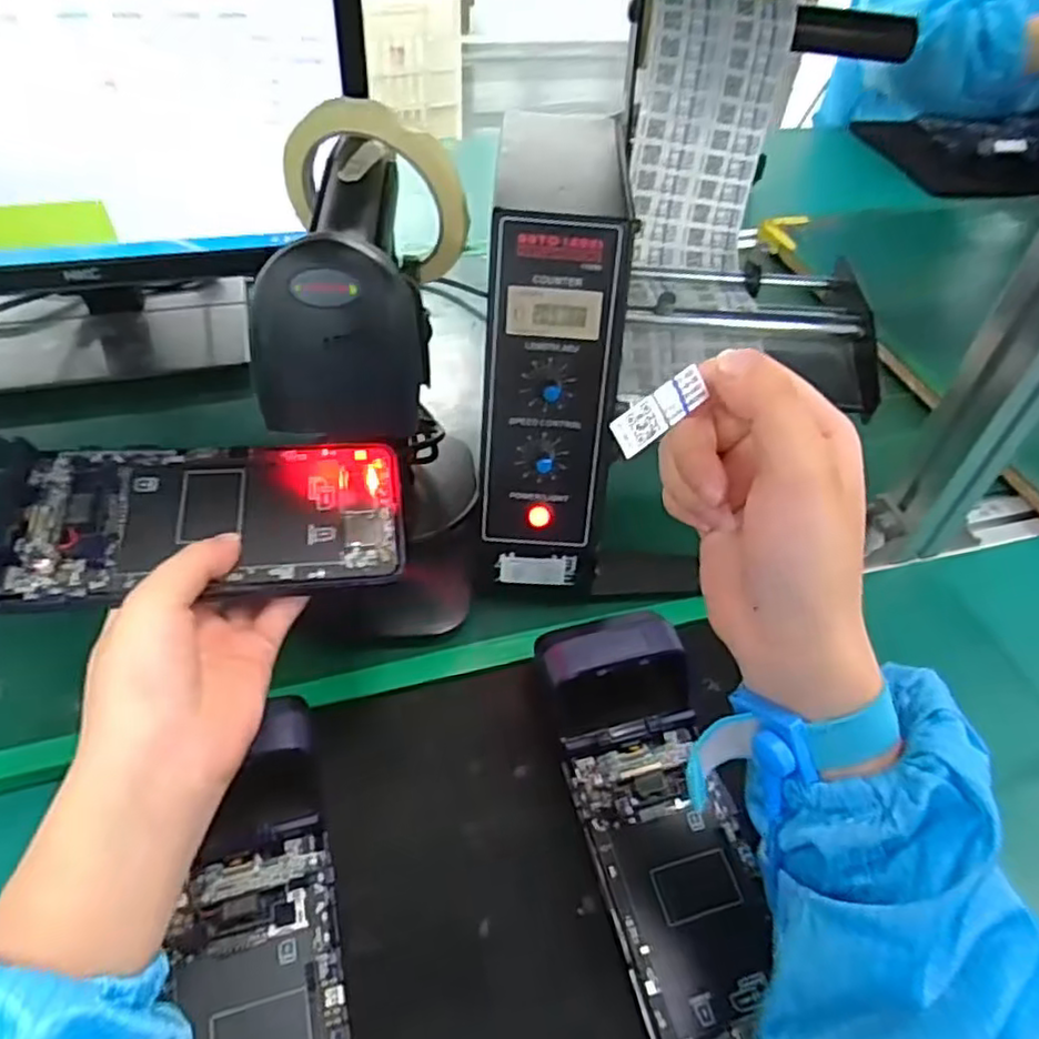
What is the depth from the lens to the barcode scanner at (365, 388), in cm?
40.4
